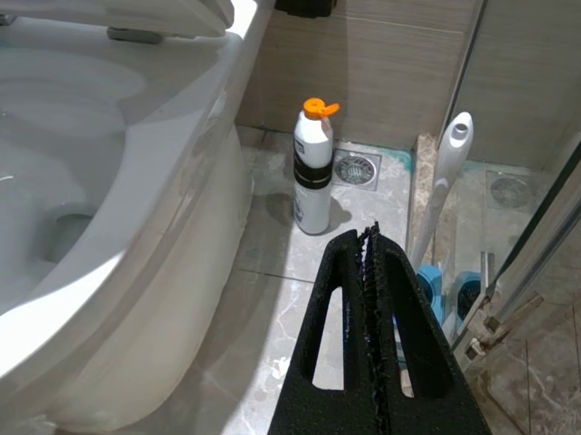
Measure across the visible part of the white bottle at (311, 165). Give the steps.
Real span ≈ 6.1 cm
Opposite edges: (294, 164), (331, 167)
Span in pixels = √((331 − 294)² + (167 − 164)²) = 37 px
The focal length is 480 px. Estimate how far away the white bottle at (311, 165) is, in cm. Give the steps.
Depth = focal length × real span ÷ span in pixels = 480 × 6.1 ÷ 37 = 79.1 cm
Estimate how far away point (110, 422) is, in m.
0.682
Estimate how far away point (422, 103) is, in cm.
94.3
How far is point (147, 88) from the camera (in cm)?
50.2
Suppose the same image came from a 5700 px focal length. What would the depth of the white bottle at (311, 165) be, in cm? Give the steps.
Depth = focal length × real span ÷ span in pixels = 5700 × 6.1 ÷ 37 = 939.7 cm
